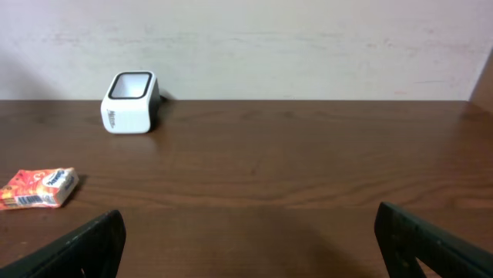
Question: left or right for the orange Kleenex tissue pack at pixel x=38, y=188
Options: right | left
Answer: left

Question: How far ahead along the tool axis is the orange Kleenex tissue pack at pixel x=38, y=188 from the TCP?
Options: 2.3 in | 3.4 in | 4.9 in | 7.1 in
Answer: 7.1 in

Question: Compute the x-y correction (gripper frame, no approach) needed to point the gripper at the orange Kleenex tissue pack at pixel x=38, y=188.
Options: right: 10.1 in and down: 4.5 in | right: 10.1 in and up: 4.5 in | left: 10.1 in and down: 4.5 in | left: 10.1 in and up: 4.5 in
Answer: left: 10.1 in and down: 4.5 in

